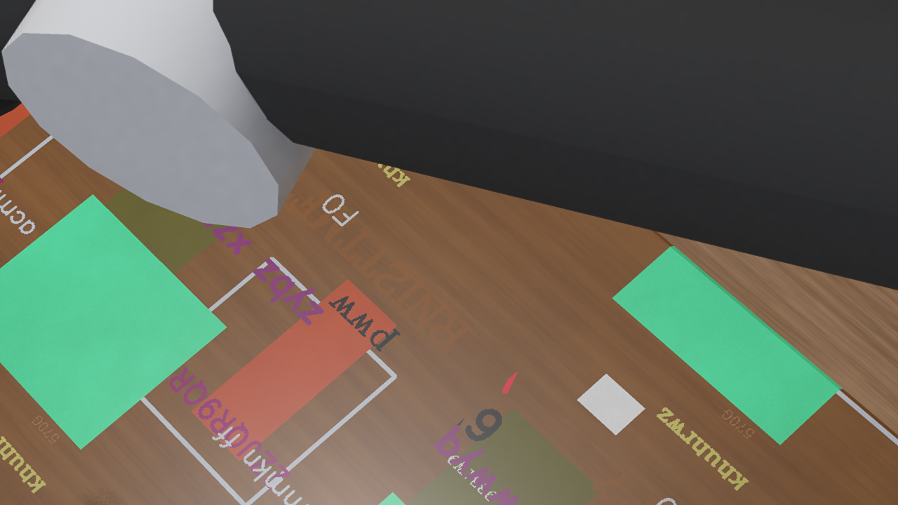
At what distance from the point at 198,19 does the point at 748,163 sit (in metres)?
0.150

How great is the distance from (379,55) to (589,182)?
5.7 centimetres

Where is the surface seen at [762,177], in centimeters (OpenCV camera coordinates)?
(5.6, -1.3, 39.2)

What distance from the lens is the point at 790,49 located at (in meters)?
0.388

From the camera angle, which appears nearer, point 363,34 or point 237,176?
point 363,34

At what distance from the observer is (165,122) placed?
503mm

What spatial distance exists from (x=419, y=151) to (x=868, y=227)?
11.4cm

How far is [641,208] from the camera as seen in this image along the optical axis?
0.422 metres

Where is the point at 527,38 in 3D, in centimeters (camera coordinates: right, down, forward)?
(1.5, -4.2, 42.8)

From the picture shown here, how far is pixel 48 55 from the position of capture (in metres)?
0.501

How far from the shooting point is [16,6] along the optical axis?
525mm

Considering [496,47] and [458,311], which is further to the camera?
[458,311]

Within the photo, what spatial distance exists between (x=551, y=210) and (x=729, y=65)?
488 mm

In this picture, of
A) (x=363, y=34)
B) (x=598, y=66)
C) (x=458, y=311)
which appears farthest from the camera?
(x=458, y=311)

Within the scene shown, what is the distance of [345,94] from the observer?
465mm

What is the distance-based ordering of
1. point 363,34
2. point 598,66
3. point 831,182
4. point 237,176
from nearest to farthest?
point 831,182 → point 598,66 → point 363,34 → point 237,176

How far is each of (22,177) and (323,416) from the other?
0.179m

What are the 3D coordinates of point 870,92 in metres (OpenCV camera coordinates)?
(0.073, -0.028, 0.376)

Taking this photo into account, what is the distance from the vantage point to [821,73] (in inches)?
15.07

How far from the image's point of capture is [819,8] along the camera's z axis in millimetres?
391

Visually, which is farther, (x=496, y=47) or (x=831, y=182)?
(x=496, y=47)

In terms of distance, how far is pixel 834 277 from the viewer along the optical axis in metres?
1.637
